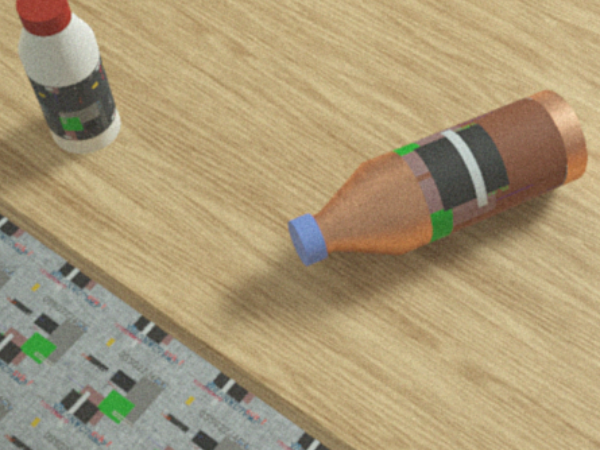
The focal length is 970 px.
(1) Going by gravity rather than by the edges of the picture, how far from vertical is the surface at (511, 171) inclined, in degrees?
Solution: 44
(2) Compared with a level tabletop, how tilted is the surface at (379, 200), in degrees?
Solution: 31
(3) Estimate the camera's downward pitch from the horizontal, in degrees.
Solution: 59
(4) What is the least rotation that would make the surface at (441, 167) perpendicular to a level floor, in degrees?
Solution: 79
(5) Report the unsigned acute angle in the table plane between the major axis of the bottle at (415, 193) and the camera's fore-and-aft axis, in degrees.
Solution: 68
